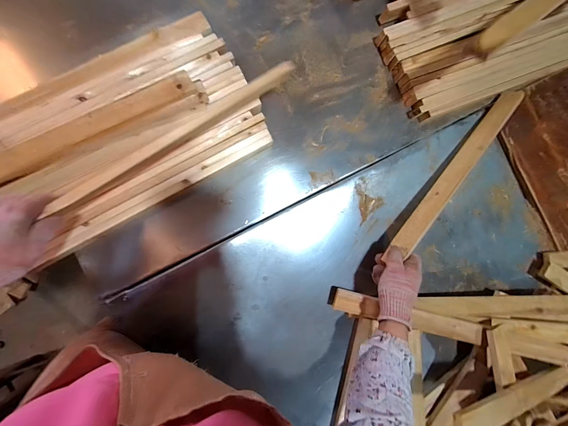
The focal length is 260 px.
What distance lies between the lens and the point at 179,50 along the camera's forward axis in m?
0.510

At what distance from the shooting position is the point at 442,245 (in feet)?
1.976

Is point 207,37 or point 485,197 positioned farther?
point 485,197

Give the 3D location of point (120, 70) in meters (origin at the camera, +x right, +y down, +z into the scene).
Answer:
(-0.308, -0.268, 0.491)

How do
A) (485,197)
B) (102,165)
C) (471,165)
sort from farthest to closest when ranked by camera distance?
(485,197)
(471,165)
(102,165)

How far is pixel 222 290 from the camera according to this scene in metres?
0.535

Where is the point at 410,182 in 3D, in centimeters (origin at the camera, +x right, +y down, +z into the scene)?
(28.9, -7.1, 59.8)

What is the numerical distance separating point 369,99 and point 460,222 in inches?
13.86

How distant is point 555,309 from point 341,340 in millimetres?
464

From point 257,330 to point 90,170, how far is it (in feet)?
1.465

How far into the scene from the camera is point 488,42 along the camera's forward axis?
381 mm

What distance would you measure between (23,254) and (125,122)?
25.3 cm

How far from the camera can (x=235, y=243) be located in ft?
1.767

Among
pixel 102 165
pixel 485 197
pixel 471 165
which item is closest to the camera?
pixel 102 165

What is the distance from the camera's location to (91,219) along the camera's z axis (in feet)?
1.537

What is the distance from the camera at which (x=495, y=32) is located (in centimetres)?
39.1

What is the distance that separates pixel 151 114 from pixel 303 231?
367 mm

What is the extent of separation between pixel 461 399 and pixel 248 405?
1.777 feet

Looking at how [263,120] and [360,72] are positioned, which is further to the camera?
[360,72]

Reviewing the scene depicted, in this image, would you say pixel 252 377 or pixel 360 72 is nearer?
pixel 252 377

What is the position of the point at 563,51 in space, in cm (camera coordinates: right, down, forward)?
(62.3, -36.0, 58.3)

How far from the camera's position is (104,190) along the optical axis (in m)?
0.471

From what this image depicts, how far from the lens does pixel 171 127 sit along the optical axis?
0.497 m
